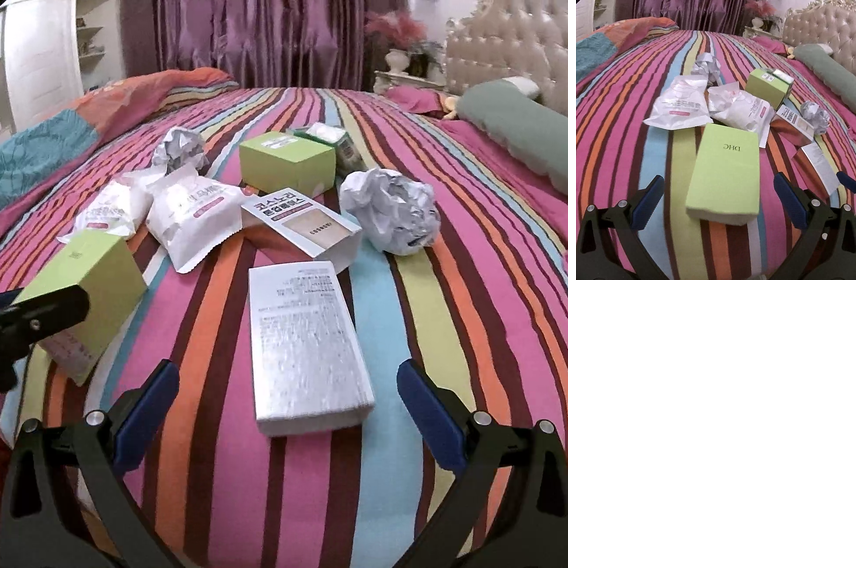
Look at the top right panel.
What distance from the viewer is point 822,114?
19.8cm

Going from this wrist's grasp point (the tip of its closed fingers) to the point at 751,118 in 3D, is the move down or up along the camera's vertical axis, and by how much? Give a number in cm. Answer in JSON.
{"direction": "up", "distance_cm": 6.4}

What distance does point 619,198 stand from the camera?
11.0cm

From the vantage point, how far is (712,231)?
11.1 cm

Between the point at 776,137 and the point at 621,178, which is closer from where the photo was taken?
the point at 621,178

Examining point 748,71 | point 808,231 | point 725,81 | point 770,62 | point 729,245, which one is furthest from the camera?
point 770,62

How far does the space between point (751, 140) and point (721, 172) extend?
46mm

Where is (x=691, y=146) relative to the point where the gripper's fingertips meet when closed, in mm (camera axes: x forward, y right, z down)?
(37, -34, -27)

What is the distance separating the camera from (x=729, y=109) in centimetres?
18.1

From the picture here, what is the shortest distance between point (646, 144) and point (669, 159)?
0.134 ft

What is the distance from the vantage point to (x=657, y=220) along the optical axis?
0.354ft

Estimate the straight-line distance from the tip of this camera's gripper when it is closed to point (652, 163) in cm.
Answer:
8.0

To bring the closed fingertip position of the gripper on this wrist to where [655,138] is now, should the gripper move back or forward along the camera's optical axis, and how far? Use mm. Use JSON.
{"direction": "forward", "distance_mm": 36}

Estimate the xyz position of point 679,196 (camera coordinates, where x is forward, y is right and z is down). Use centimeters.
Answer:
(12.7, -3.9, 6.0)

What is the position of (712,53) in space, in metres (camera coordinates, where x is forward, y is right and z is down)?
(0.425, -0.014, -0.328)

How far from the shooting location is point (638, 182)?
0.127 m

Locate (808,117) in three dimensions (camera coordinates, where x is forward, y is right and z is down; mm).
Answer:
(201, 173, -43)

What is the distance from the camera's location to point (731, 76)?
1.027ft

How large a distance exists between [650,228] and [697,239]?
0.164ft

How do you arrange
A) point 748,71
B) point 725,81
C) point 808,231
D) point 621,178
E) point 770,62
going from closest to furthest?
point 808,231, point 621,178, point 725,81, point 748,71, point 770,62

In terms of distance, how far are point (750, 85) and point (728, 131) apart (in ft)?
0.560

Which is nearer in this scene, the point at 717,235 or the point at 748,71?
the point at 717,235

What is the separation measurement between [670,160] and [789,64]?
84.2 cm

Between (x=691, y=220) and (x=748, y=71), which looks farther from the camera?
(x=748, y=71)

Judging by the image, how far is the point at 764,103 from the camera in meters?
0.201

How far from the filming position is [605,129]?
159mm

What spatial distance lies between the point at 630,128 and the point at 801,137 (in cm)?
26.9
